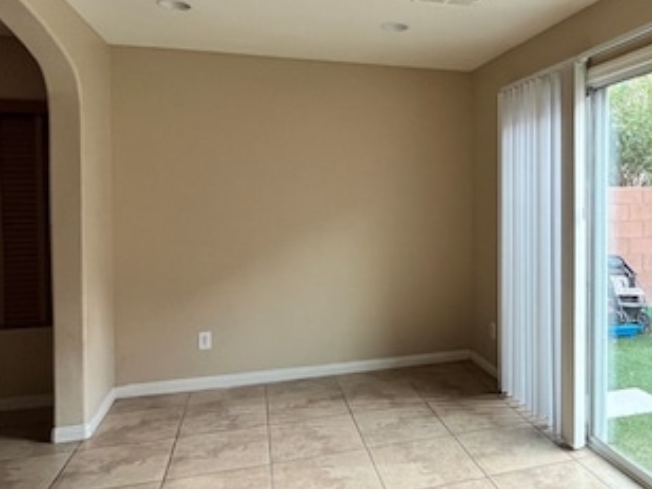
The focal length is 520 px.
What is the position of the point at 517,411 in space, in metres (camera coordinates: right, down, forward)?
(1.29, 1.10, 3.30)

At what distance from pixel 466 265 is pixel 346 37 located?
2.12m

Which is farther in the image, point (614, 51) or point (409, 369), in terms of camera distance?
point (409, 369)

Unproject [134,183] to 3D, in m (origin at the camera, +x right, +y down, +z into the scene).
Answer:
(-1.27, -0.46, 4.05)

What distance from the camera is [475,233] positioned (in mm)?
4260

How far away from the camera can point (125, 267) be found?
13.5 ft

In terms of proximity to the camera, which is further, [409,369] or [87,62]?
[409,369]

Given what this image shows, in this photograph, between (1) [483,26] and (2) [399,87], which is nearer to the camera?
(1) [483,26]

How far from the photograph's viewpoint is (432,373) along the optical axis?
4.14 m

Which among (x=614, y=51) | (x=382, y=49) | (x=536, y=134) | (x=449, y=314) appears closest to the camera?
(x=614, y=51)

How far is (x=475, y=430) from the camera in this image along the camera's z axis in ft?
10.1

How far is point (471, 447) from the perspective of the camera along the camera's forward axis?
2881mm

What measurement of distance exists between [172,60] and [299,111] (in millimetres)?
935

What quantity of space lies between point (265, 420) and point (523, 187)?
2233 mm

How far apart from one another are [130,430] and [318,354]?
1340 mm

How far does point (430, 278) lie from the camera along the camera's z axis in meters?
4.30

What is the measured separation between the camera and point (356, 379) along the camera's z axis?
416 centimetres

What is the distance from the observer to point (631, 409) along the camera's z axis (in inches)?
99.8

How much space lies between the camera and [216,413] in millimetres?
3729

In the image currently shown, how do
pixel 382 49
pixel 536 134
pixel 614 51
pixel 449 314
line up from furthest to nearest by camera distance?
pixel 449 314
pixel 382 49
pixel 536 134
pixel 614 51

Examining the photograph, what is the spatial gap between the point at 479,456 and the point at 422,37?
260 centimetres

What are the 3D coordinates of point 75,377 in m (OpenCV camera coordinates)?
(-1.36, 0.74, 3.46)

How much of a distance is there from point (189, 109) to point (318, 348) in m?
2.05
